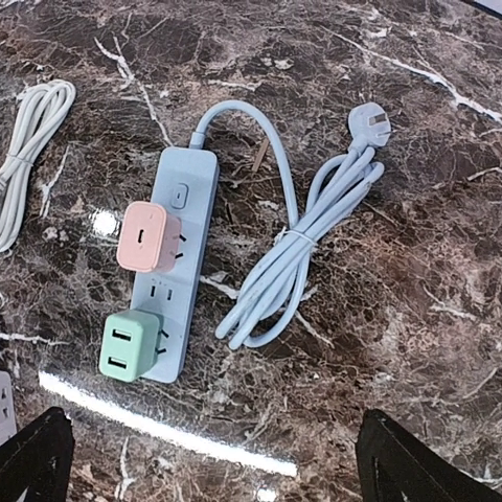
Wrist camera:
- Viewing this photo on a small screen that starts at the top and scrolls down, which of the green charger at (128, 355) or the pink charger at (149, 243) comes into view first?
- The pink charger
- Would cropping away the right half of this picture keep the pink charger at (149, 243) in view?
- Yes
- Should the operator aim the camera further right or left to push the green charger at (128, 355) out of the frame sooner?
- Right
